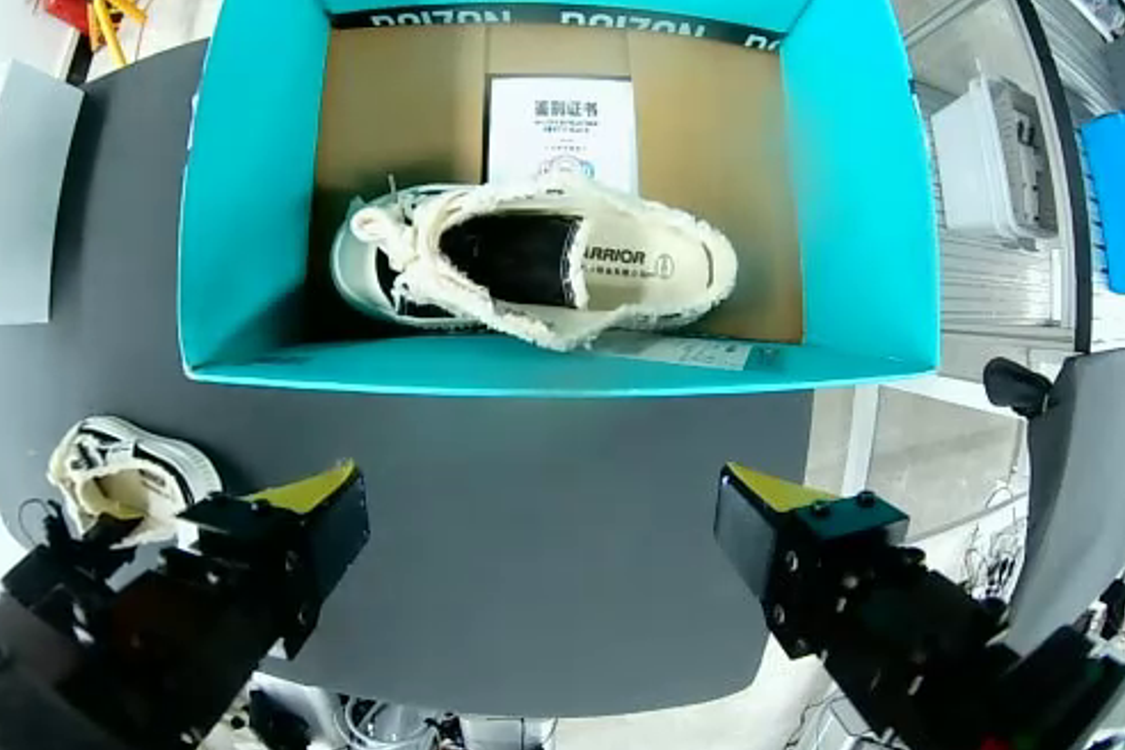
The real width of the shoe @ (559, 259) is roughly 9 cm.
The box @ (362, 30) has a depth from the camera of 34 cm.
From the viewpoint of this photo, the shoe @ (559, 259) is 27 cm away.
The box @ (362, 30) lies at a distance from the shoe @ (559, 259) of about 27 cm.
